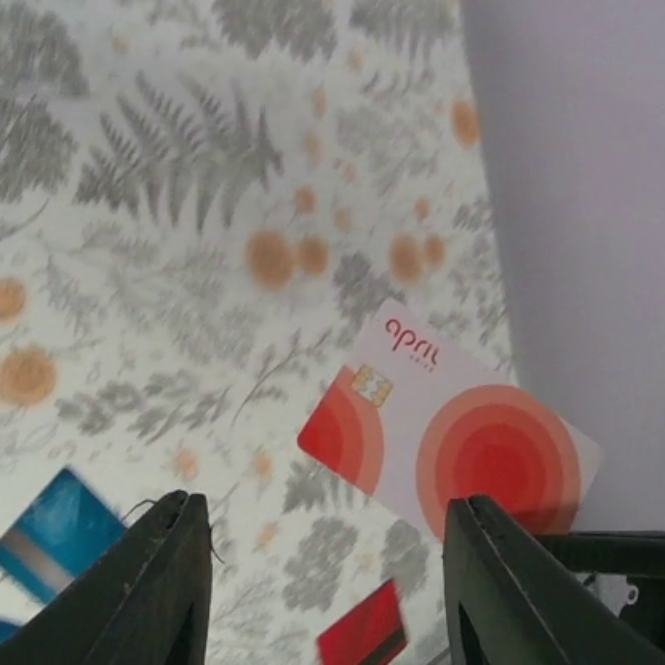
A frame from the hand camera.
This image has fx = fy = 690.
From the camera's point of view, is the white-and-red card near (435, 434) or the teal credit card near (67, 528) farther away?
The teal credit card
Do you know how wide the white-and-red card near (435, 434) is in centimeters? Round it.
Approximately 5 centimetres
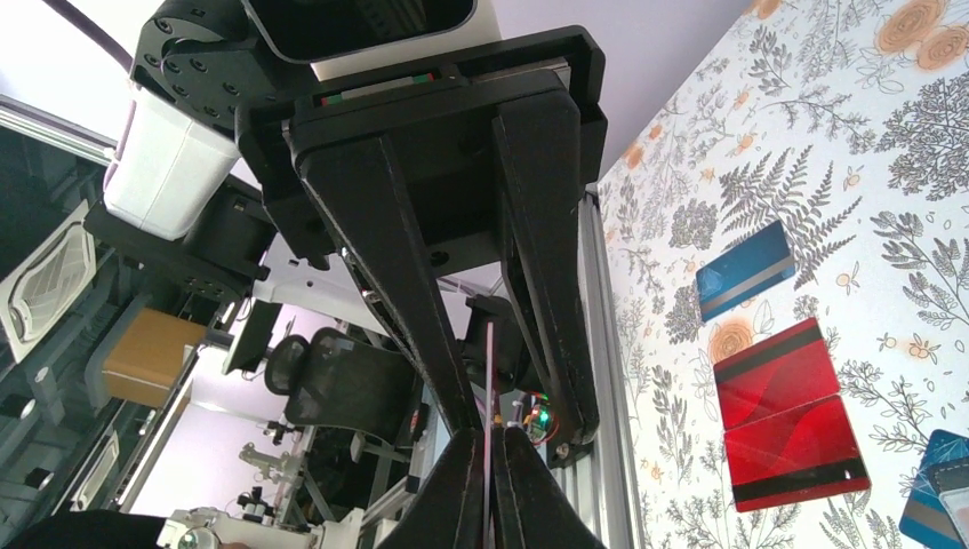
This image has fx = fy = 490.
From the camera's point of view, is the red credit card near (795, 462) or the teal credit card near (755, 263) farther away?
The teal credit card
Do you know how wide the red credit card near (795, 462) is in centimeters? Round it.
Approximately 5 centimetres
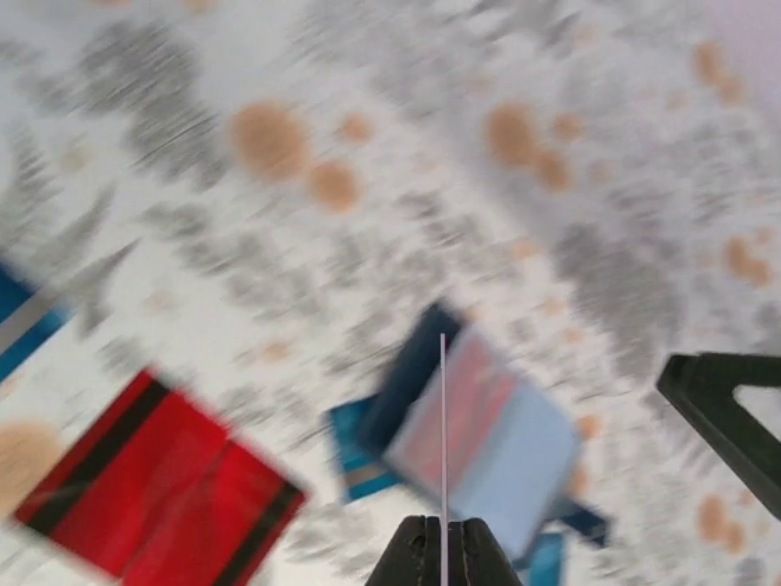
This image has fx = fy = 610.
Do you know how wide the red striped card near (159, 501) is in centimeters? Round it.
Approximately 10 centimetres
